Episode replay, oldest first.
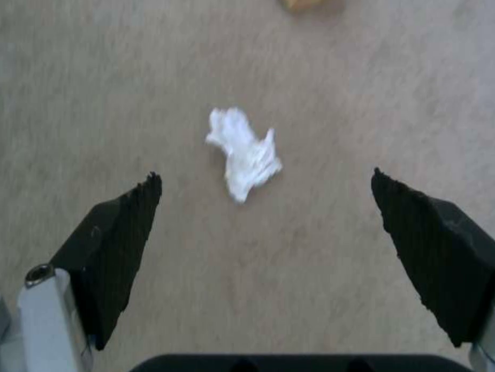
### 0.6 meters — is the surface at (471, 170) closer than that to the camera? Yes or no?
yes

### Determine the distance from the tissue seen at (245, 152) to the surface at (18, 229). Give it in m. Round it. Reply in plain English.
Roughly 0.28 meters in a straight line.

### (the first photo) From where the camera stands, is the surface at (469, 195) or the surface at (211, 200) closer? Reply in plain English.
The surface at (211, 200), by the look of it.

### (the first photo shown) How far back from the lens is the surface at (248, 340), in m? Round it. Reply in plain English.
About 0.31 meters.

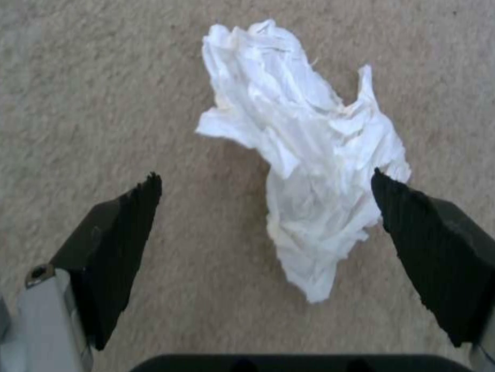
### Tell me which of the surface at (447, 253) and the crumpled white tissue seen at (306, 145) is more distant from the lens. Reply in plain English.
The crumpled white tissue seen at (306, 145), by depth.

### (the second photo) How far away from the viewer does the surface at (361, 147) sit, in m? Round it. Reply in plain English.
Depth: 0.12 meters.

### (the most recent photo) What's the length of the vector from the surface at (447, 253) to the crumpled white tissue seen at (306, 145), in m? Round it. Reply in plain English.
Straight line: 0.06 meters.

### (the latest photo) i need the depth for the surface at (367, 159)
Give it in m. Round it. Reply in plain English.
That's 0.12 meters.

